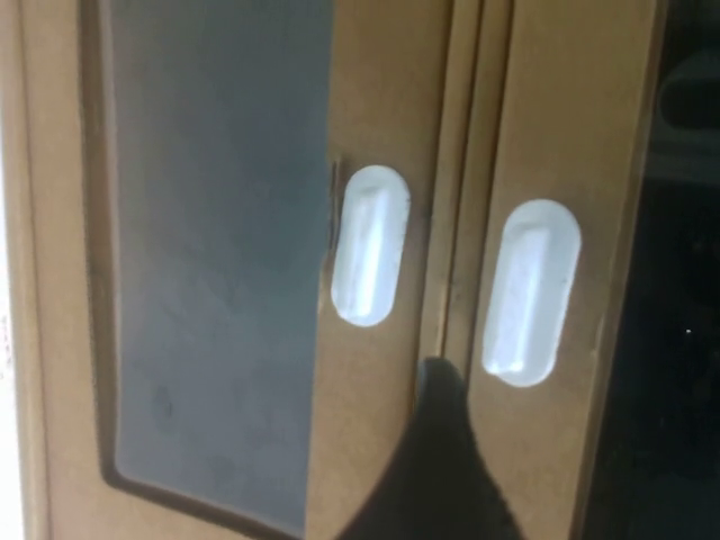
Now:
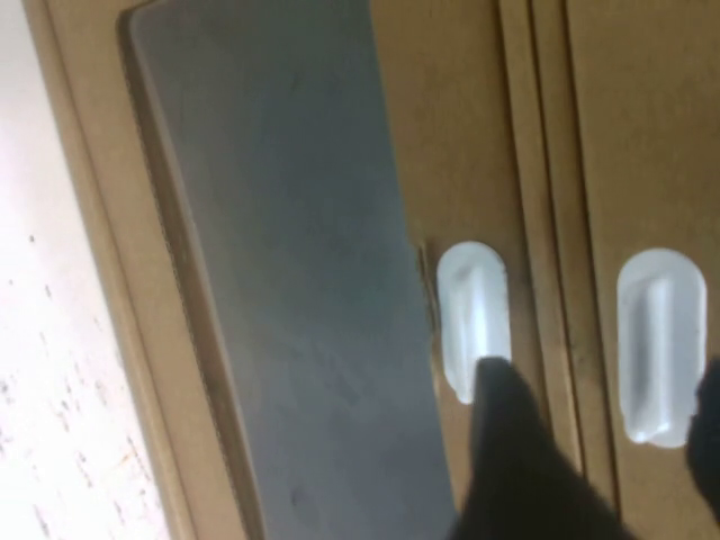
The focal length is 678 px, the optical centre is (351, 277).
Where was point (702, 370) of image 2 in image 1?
[562, 320]
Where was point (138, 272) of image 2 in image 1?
[44, 134]
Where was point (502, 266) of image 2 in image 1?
[407, 194]
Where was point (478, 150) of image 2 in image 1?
[411, 76]
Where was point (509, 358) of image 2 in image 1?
[393, 284]
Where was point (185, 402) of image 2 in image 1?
[63, 279]
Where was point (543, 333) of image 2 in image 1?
[430, 266]
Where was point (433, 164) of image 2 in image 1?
[366, 81]
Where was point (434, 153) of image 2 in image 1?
[369, 70]
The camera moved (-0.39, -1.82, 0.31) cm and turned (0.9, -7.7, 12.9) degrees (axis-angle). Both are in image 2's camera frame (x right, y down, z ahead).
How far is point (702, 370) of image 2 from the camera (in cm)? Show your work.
In image 1: (562, 320)
Lens distortion: small
With the camera's turn undone = (562, 320) rotated by (-0.9, 7.7, -12.9) degrees = (672, 272)
Shift in y = 272 - 370 = -98 px
Pixels from centre = 272 - 277 = -5 px
Depth = (focal length * move down - pixels from centre * move ahead) / shift = (678 * (-1.82) - (-5) * 0.31) / (-98) = (-1233.96 - (-1.55)) / (-98) = -1232.41 / (-98) = 12.6 cm
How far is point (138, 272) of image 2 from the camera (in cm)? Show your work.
In image 1: (44, 134)
Lens distortion: small
With the camera's turn undone = (44, 134) rotated by (-0.9, 7.7, -12.9) degrees = (127, 210)
Shift in y = 210 - 272 = -62 px
Pixels from centre = 210 - 277 = -67 px
Depth = (focal length * move down - pixels from centre * move ahead) / shift = (678 * (-1.82) - (-67) * 0.31) / (-62) = (-1233.96 - (-20.77)) / (-62) = -1213.19 / (-62) = 19.6 cm
